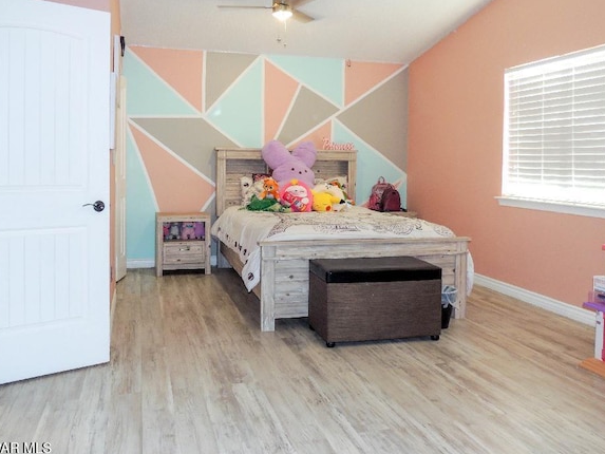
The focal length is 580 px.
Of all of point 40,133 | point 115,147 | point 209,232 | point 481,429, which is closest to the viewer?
point 481,429

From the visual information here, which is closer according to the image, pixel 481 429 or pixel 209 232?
pixel 481 429

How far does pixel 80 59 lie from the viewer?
2947 mm

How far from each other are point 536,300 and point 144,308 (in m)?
3.09

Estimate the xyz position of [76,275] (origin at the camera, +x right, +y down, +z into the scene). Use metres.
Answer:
(-1.17, 0.25, 3.01)

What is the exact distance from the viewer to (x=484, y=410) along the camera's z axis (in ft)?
8.58

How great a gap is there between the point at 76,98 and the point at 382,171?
4.38 m

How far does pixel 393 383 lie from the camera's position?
9.58 feet

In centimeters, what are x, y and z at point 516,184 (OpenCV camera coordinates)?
(185, -37, 497)

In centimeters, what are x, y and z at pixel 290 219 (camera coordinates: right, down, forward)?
(-9, -6, 439)

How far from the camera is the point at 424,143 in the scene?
644 cm

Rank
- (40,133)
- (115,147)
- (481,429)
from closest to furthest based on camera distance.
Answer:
(481,429)
(40,133)
(115,147)

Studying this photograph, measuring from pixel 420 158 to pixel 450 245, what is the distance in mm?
2615

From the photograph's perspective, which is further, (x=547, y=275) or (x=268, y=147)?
(x=268, y=147)

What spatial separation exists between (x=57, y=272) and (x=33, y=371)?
498 mm

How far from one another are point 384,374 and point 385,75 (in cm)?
448

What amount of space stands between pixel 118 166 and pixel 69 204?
2.33 meters

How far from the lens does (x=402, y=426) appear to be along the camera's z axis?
8.00 feet

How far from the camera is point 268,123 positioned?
637 centimetres

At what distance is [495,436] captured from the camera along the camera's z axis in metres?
2.35

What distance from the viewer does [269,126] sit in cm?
638

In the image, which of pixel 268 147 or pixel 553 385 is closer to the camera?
pixel 553 385

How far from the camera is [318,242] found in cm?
388
